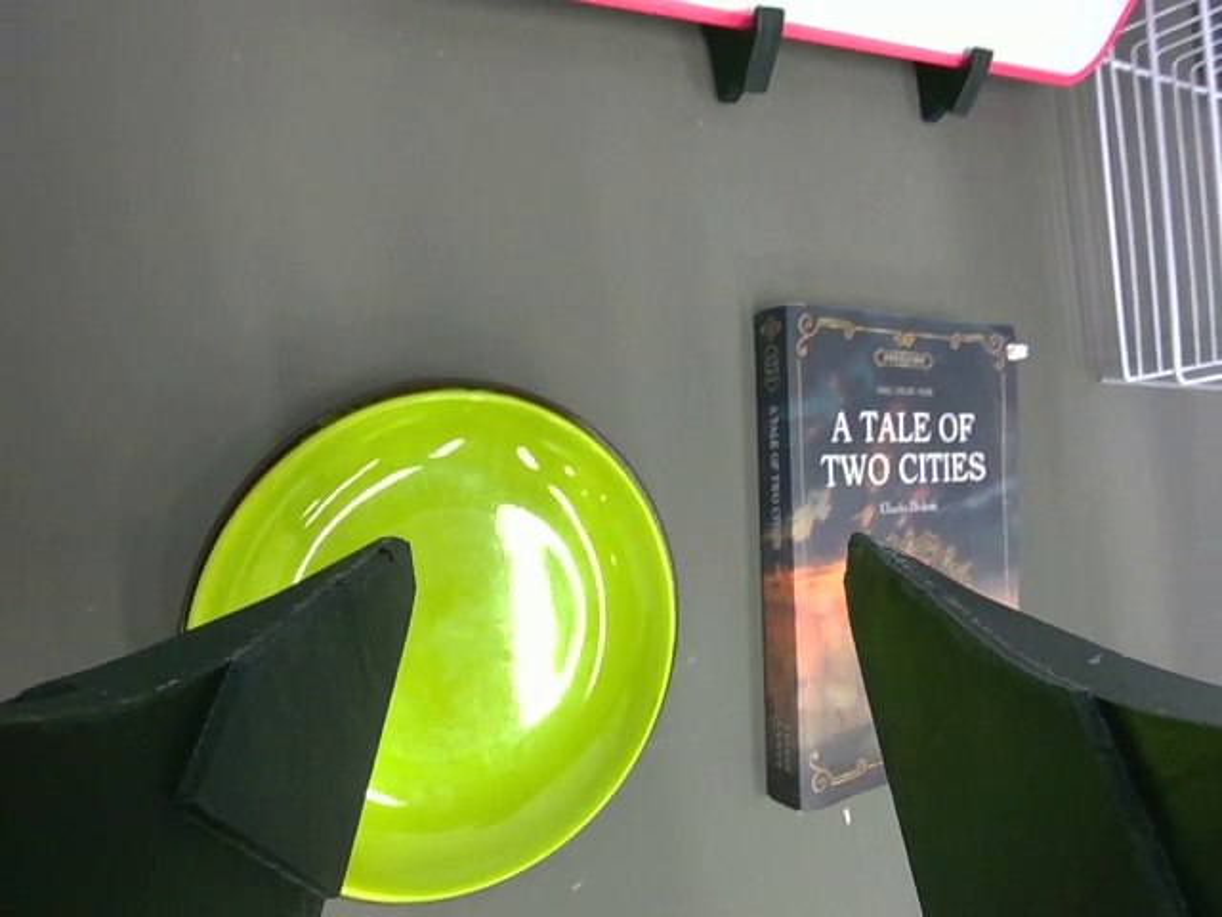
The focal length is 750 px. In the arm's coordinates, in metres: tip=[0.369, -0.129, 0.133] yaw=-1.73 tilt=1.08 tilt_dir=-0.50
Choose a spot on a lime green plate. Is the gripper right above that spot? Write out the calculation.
Lime green plate: at (541, 640)
Going straight down, the gripper lands at: (451, 550)
Offset right in the image ≈ 0.033 m
Offset up in the image ≈ -0.031 m
Image right, in the arm's axes = (cos(yaw), sin(yaw)) = (cos(-1.73), sin(-1.73)) = (-0.159, -0.987)
Image up, in the arm's axes = (-sin(yaw), cos(yaw)) = (0.987, -0.159)
Move = offset right × image right + offset up × image up = 0.033 × (-0.159, -0.987) + (-0.031) × (0.987, -0.159) = (-0.036, -0.028) m
Target = tip + move = (0.369, -0.129) + (-0.036, -0.028) = (0.333, -0.157) m
Distance to move = √((-0.036)² + (-0.028)²) = 0.046 m
Lined up (within 0.02 m)? 0.046 ≥ 0.02, so no
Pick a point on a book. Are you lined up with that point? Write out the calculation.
Book: at (888, 411)
Going straight down, the gripper lands at: (451, 550)
Offset right in the image ≈ 0.195 m
Offset up in the image ≈ 0.061 m
Image right, in the arm's axes = (cos(yaw), sin(yaw)) = (cos(-1.73), sin(-1.73)) = (-0.159, -0.987)
Image up, in the arm's axes = (-sin(yaw), cos(yaw)) = (0.987, -0.159)
Move = offset right × image right + offset up × image up = 0.195 × (-0.159, -0.987) + 0.061 × (0.987, -0.159) = (0.029, -0.202) m
Target = tip + move = (0.369, -0.129) + (0.029, -0.202) = (0.398, -0.331) m
Distance to move = √(0.029² + (-0.202)²) = 0.204 m
Lined up (within 0.02 m)? 0.204 ≥ 0.02, so no
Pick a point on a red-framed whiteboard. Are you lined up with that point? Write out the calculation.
Red-framed whiteboard: at (1041, 39)
Going straight down, the gripper lands at: (451, 550)
Offset right in the image ≈ 0.293 m
Offset up in the image ≈ 0.263 m
Image right, in the arm's axes = (cos(yaw), sin(yaw)) = (cos(-1.73), sin(-1.73)) = (-0.159, -0.987)
Image up, in the arm's axes = (-sin(yaw), cos(yaw)) = (0.987, -0.159)
Move = offset right × image right + offset up × image up = 0.293 × (-0.159, -0.987) + 0.263 × (0.987, -0.159) = (0.213, -0.331) m
Target = tip + move = (0.369, -0.129) + (0.213, -0.331) = (0.582, -0.460) m
Distance to move = √(0.213² + (-0.331)²) = 0.394 m
Lined up (within 0.02 m)? 0.394 ≥ 0.02, so no
